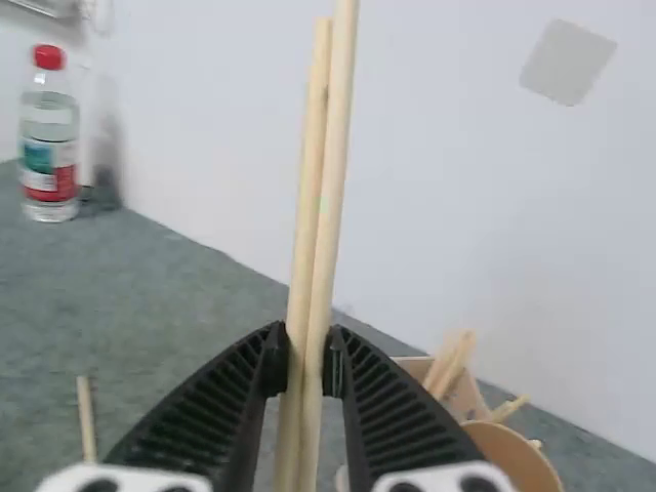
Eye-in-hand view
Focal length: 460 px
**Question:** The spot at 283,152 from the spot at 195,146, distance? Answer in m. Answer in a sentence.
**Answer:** Measured in 3D, the distance from the spot at 283,152 to the spot at 195,146 is 0.126 m.

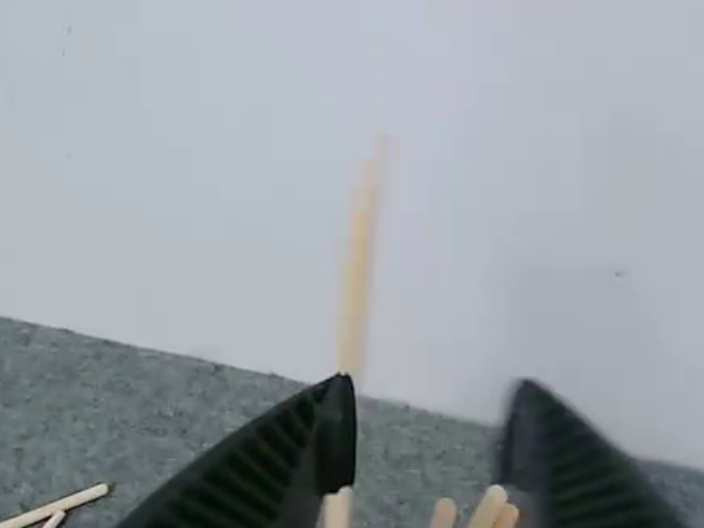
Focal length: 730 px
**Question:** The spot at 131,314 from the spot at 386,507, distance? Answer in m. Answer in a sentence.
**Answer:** Measured in 3D, the distance from the spot at 131,314 to the spot at 386,507 is 0.182 m.

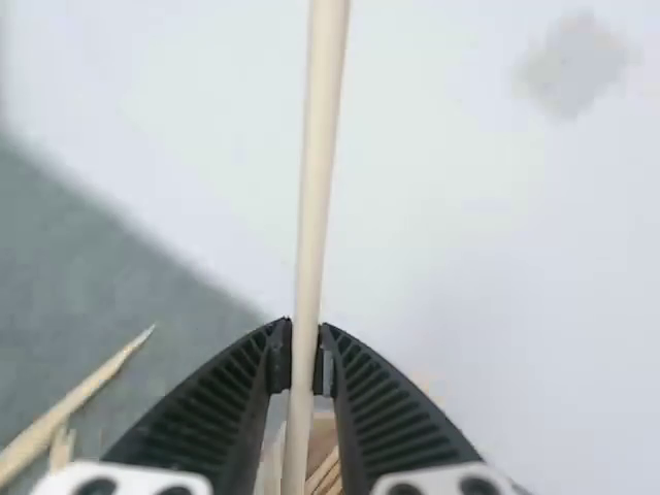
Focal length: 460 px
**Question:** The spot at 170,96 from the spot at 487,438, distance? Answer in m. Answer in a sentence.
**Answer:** Measured in 3D, the distance from the spot at 170,96 to the spot at 487,438 is 0.484 m.

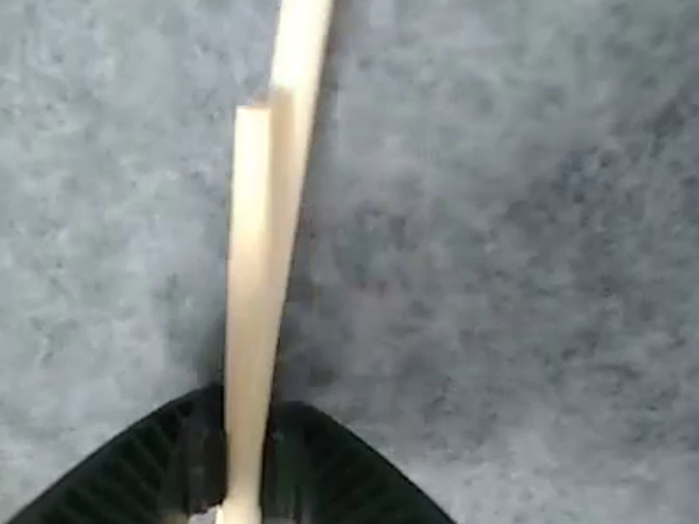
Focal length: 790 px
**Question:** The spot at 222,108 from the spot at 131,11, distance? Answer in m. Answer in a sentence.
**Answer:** Measured in 3D, the distance from the spot at 222,108 to the spot at 131,11 is 0.015 m.

